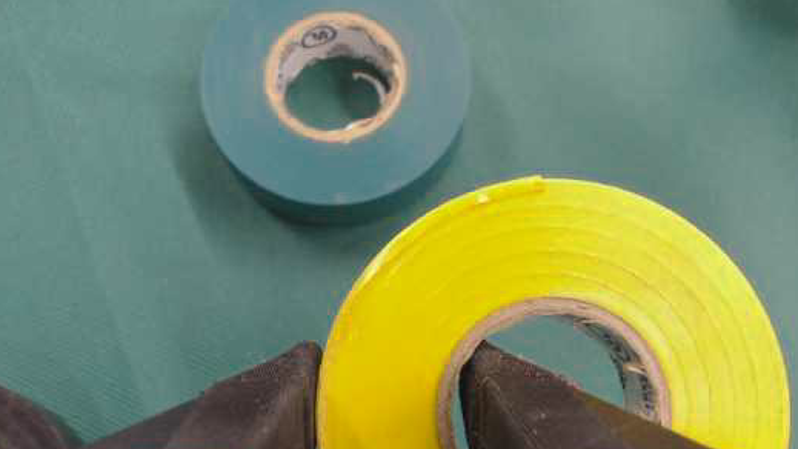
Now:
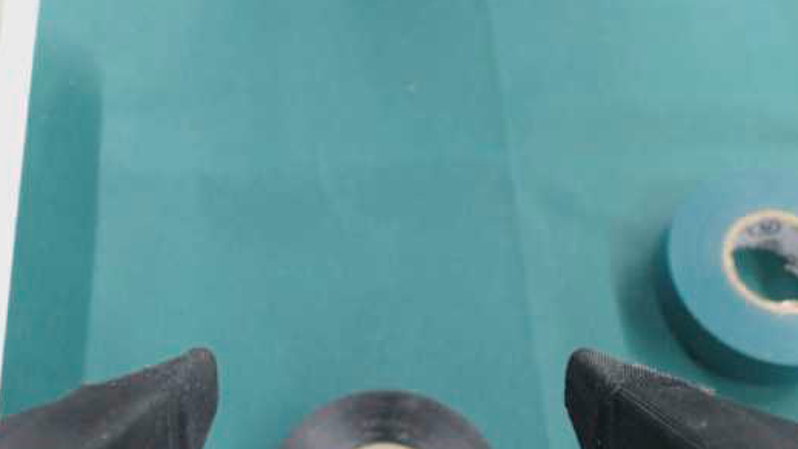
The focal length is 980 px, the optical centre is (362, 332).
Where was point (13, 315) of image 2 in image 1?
out of view
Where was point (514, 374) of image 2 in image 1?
[78, 302]
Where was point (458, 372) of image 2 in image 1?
[14, 321]
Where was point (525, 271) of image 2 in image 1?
[64, 172]
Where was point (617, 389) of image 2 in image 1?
on the gripper
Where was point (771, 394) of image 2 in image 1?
[372, 232]
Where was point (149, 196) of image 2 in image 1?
out of view
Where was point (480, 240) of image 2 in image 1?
[4, 151]
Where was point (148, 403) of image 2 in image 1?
on the gripper
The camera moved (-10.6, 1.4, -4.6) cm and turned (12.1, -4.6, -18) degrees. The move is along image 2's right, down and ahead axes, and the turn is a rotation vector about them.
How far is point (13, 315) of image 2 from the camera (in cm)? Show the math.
Same point in image 1: out of view, so can't triangulate
Estimated depth ~ 31.6 cm
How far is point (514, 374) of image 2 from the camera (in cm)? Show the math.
Same point in image 1: (78, 302)
Lens distortion: small
Corrected for the turn = (78, 302) rotated by (-12.1, 4.6, 18) degrees = (150, 432)
Parallax in x = 150 - 514 = -364 px
Pixels from centre = 150 - 362 = -212 px
Depth = (focal length * move right - pixels from centre * move ahead) / parallax = (980 * (-10.6) - (-212) * (-4.6)) / (-364) = (-10388 - 975.2) / (-364) = -11363.2 / (-364) = 31.2 cm
